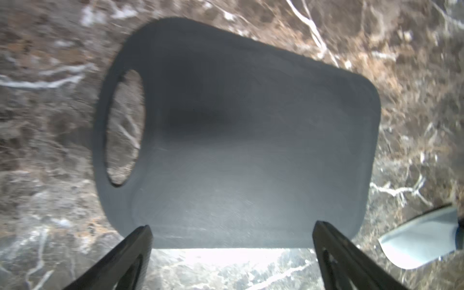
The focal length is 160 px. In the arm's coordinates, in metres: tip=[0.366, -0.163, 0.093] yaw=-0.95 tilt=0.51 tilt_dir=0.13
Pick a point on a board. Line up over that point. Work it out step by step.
Board: at (250, 138)
Going straight down, the gripper lands at: (210, 191)
Offset right in the picture ≈ 0.043 m
Offset up in the picture ≈ 0.052 m
Picture right, in the arm's axes = (cos(yaw), sin(yaw)) = (cos(-0.95), sin(-0.95)) = (0.582, -0.813)
Picture up, in the arm's axes = (-sin(yaw), cos(yaw)) = (0.813, 0.582)
Move = offset right × picture right + offset up × picture up = 0.043 × (0.582, -0.813) + 0.052 × (0.813, 0.582) = (0.067, -0.005) m
New position = tip + move = (0.366, -0.163) + (0.067, -0.005) = (0.433, -0.168) m
Length of the move = √(0.067² + (-0.005)²) = 0.067 m
Lined up before moving (within 0.02 m)? 0.067 ≥ 0.02, so no
